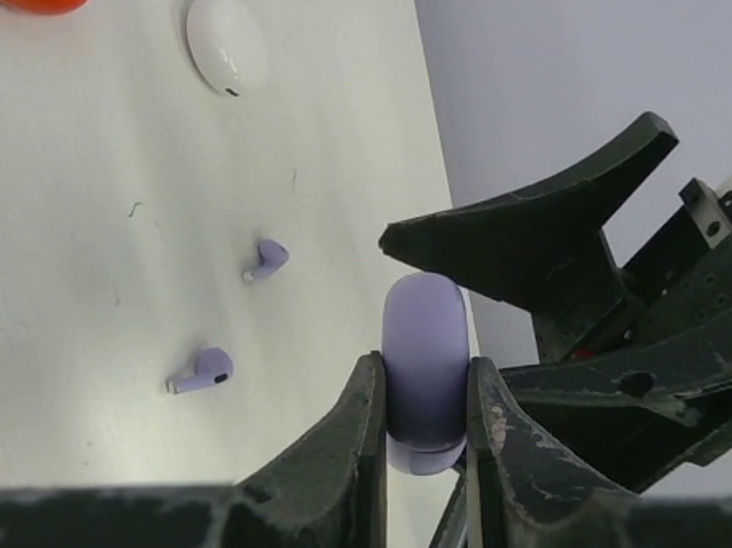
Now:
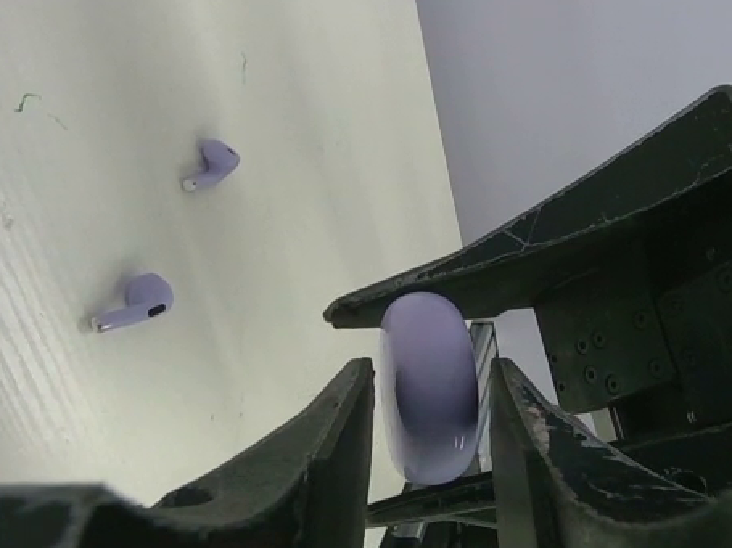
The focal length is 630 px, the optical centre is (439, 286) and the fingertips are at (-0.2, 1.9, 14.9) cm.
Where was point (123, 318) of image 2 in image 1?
[193, 384]
